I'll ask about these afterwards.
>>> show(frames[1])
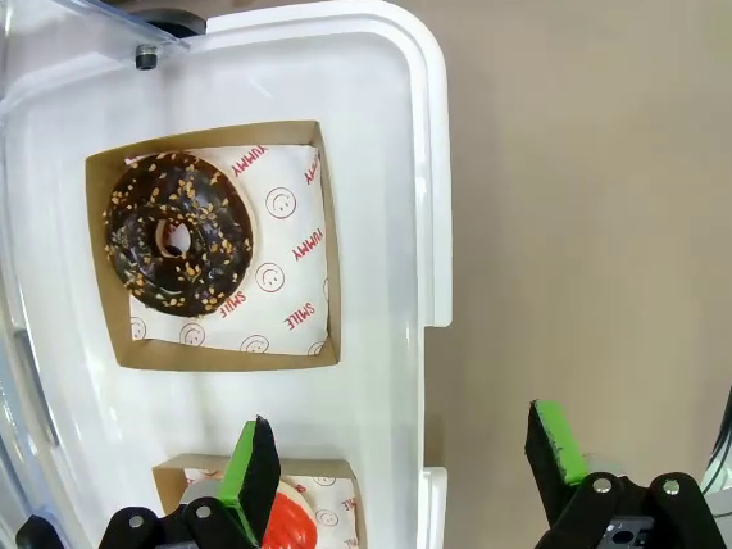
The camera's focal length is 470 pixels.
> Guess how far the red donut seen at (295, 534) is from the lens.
~29 cm
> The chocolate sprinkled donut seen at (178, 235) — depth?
~24 cm
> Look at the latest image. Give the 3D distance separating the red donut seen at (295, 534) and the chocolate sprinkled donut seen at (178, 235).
~21 cm
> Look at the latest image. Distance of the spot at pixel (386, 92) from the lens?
~24 cm
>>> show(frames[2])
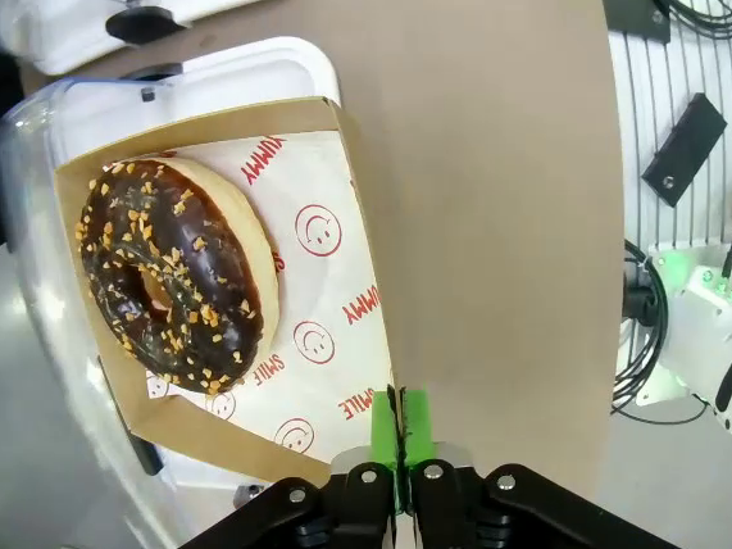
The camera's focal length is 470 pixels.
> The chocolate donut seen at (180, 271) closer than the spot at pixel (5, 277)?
Yes
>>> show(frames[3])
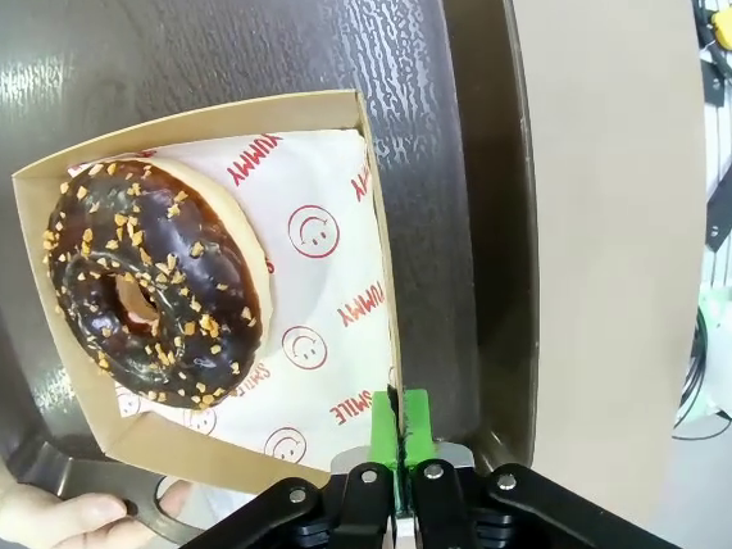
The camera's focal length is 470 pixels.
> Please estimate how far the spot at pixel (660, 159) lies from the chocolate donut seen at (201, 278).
~43 cm
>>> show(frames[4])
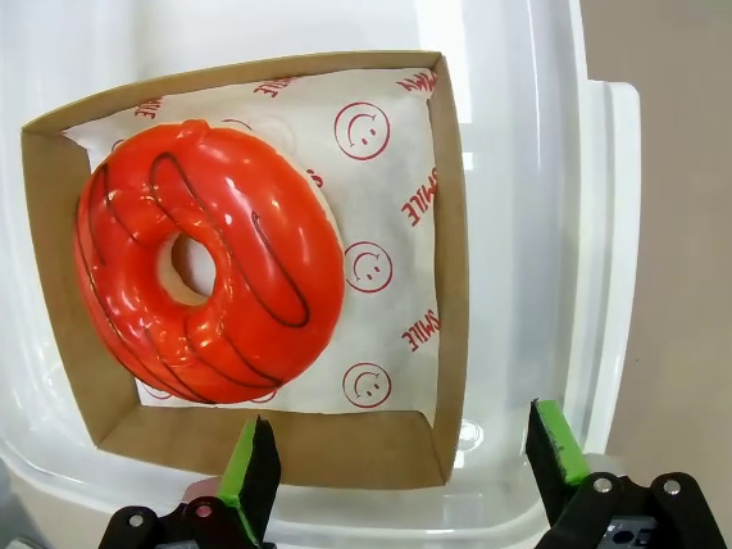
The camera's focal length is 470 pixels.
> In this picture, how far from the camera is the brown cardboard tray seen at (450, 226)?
~13 cm
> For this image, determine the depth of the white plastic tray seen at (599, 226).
~12 cm
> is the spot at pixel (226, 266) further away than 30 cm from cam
No
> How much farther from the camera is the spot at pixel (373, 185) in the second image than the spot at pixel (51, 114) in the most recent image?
27 cm
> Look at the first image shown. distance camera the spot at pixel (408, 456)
~29 cm
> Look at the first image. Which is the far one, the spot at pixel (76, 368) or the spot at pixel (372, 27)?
The spot at pixel (76, 368)
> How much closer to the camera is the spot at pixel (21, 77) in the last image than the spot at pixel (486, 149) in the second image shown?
23 cm
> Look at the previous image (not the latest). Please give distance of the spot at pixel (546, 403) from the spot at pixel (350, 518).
~43 cm
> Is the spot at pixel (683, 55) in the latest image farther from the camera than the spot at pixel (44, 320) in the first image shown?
No
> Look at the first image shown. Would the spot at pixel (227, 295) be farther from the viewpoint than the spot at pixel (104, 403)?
No
